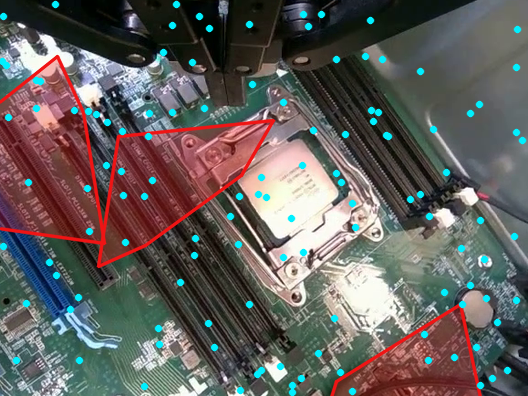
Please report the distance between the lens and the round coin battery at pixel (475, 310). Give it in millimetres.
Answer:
198mm.
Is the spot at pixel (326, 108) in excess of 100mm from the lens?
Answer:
Yes.
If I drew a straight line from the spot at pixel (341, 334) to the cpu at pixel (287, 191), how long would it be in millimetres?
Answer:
78mm.
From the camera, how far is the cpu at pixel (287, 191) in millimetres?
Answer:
183mm.
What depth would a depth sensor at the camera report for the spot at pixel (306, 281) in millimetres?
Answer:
185mm.
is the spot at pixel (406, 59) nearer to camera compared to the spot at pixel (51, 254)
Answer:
No.
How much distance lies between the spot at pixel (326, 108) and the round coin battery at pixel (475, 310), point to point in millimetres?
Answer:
139mm.
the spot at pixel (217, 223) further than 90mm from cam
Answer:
Yes.
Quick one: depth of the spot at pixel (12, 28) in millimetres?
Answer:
174mm.
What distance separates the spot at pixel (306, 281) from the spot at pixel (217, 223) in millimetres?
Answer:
55mm.
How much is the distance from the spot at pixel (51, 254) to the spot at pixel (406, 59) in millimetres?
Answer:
208mm.
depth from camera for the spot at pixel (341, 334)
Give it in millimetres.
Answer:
185mm.
